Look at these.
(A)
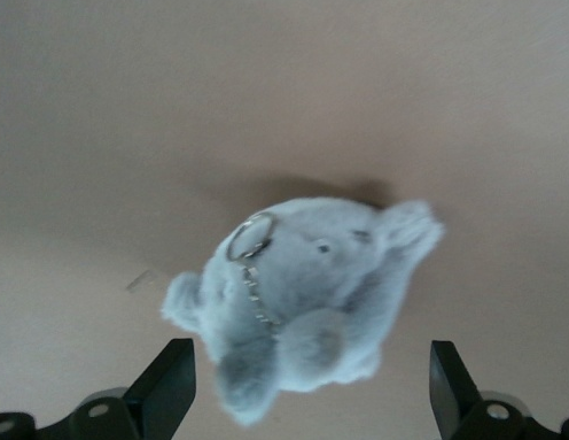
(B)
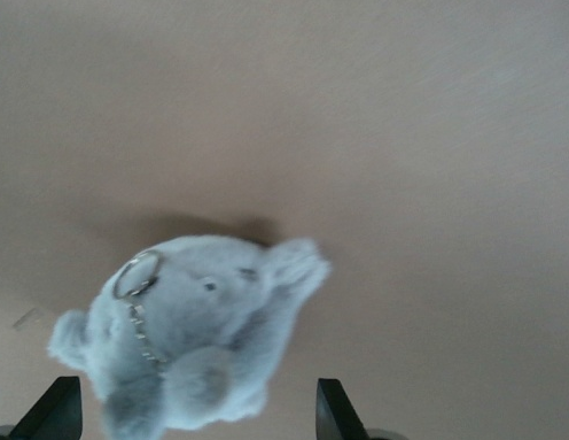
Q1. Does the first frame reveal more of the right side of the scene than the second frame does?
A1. no

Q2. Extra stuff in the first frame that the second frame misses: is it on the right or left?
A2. left

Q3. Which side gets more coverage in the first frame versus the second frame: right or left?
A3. left

